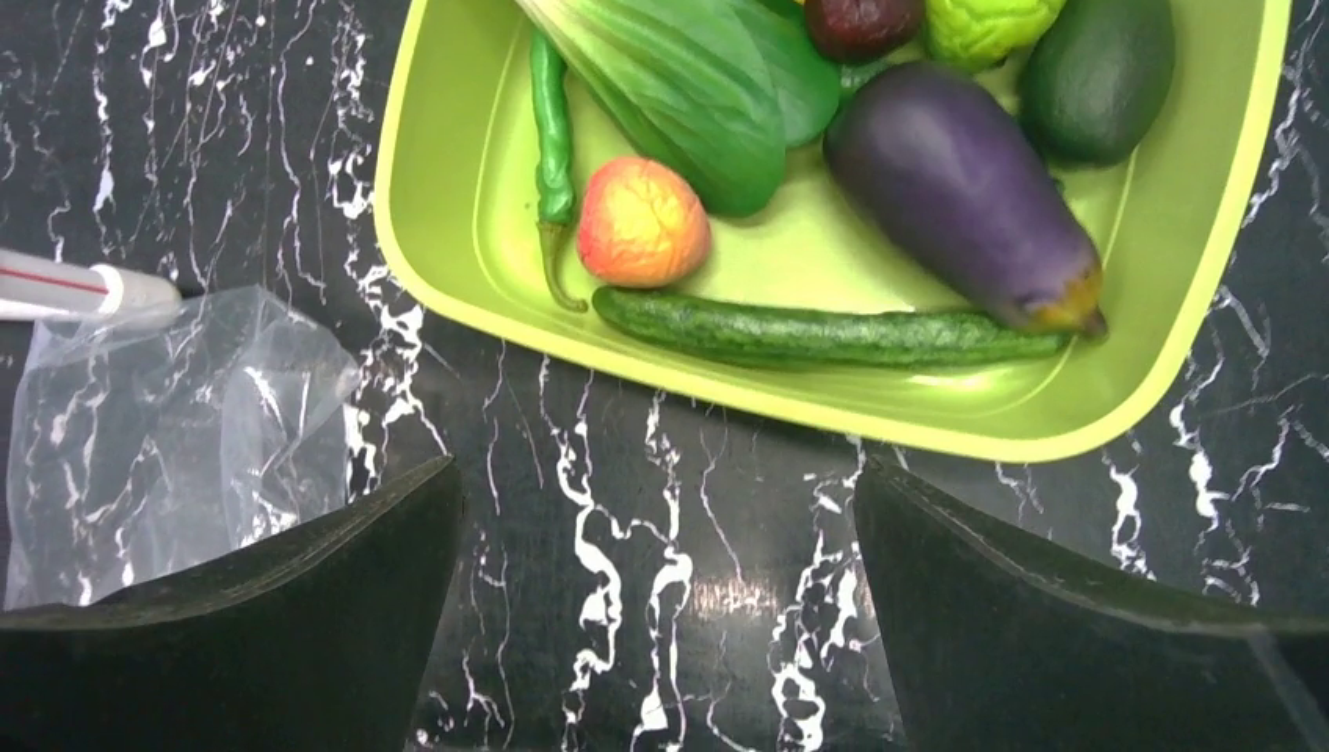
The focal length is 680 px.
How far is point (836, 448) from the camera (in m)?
0.349
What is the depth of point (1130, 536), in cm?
32.0
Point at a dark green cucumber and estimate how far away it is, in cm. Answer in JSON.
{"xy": [731, 332], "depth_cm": 33.1}
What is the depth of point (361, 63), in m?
0.419
